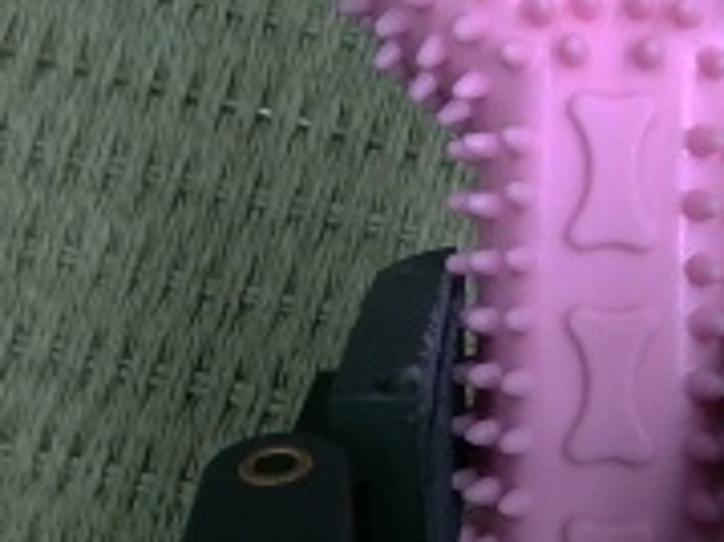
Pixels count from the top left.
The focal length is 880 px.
1. Give me the range from the camera to the spot at [661, 479].
70 mm.
2. For the spot at [556, 131] and the spot at [18, 467], whose distance to the camera is larger?
The spot at [18, 467].
3. Camera-to-spot at [665, 414] range?
69 mm.
4. What distance separates the pink spiked bone-shaped chew toy at [616, 285] from the spot at [475, 434]?
18 mm.
5. Where along the depth axis is the pink spiked bone-shaped chew toy at [616, 285], counting from the camera?
69 mm.
6. Not the pixel distance, the real one: how far is the spot at [18, 467] from the spot at [665, 414]?
220 mm.
